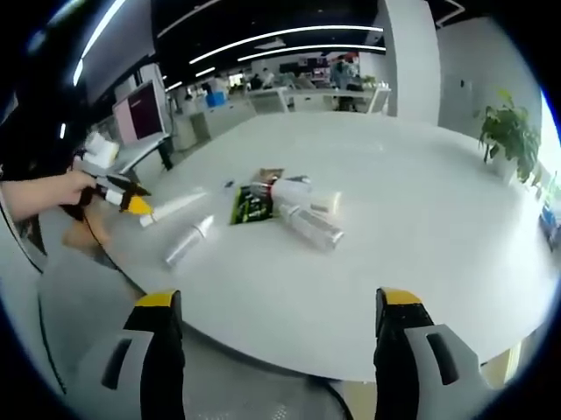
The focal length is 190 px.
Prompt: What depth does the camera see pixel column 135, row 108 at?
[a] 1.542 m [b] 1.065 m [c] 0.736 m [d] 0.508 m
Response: [d] 0.508 m

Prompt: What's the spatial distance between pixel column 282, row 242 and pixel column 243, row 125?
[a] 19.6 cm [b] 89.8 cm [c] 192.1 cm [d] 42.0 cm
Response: [b] 89.8 cm

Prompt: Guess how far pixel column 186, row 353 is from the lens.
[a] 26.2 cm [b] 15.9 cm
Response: [b] 15.9 cm

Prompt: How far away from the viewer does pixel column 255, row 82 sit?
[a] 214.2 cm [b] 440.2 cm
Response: [b] 440.2 cm

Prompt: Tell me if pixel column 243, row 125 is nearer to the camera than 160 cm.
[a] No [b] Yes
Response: [b] Yes

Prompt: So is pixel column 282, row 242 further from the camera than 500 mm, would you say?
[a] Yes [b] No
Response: [b] No

